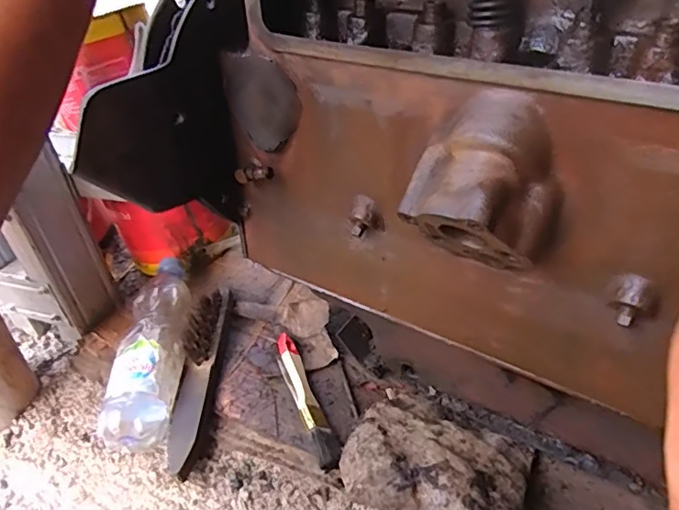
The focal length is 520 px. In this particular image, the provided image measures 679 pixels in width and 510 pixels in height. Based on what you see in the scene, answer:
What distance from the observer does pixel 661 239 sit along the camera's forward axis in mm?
298

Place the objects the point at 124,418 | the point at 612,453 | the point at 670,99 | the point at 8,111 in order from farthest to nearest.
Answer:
the point at 124,418, the point at 612,453, the point at 670,99, the point at 8,111

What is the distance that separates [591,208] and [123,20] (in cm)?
56.0

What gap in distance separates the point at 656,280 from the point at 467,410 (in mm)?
251

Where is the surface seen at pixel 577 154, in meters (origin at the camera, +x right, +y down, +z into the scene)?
(0.137, -0.058, 0.302)

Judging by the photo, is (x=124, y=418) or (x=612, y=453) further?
(x=124, y=418)

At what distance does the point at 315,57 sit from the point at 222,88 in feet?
0.308

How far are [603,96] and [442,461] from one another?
0.960ft

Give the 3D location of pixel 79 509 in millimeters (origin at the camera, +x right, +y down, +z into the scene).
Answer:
(-263, 257, 530)

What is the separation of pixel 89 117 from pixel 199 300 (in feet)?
1.001

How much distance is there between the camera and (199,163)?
17.76 inches

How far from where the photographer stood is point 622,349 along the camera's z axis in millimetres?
341

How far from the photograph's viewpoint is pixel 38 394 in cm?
58.2

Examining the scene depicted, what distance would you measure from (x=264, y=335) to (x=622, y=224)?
0.420 metres

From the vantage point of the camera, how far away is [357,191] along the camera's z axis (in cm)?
41.2

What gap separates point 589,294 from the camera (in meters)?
0.339

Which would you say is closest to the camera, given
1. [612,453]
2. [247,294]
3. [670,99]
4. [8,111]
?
[8,111]

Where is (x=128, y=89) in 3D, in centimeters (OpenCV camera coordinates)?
(-14.9, -11.8, 37.2)

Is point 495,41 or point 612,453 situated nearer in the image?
point 495,41

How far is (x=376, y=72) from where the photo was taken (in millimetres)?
349

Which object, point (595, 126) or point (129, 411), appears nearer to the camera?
point (595, 126)

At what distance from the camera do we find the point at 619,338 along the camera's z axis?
1.114ft

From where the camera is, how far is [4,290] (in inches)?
24.55
